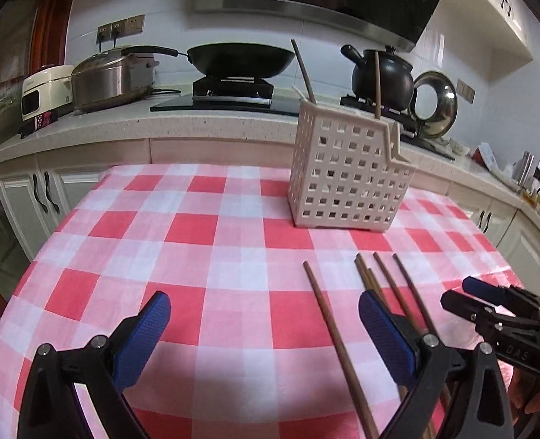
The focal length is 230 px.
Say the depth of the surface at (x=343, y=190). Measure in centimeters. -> Approx. 25.5 centimeters.
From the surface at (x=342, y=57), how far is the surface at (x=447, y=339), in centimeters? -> Approx. 102.1 centimeters.
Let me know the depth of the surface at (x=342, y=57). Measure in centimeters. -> Approx. 76.5 centimeters.
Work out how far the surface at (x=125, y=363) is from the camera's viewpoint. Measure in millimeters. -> Approx. 58 millimeters.
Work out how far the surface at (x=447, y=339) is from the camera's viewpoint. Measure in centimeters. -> Approx. 15.9 centimeters.
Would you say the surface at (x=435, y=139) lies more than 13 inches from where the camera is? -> Yes.
